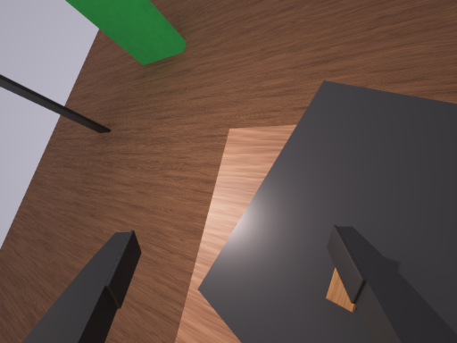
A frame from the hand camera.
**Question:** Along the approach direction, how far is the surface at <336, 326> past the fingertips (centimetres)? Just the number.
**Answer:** 5.4

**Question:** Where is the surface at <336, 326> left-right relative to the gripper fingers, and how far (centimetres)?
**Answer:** right: 13.1

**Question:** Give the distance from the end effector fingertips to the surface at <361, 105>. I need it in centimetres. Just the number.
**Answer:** 33.9

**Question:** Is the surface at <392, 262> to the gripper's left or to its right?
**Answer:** right

